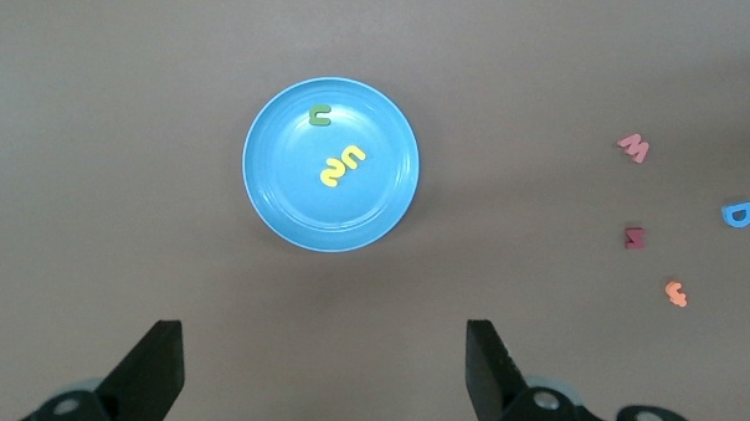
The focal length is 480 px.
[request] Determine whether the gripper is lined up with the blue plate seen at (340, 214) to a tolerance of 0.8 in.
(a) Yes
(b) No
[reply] b
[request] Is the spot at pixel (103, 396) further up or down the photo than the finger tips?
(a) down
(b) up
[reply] a
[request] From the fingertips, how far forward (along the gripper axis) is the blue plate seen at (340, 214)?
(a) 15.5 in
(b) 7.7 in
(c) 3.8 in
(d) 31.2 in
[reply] a
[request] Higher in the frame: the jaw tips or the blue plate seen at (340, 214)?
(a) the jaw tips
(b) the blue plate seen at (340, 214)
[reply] b
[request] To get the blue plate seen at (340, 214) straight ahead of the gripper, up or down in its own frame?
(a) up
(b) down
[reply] b
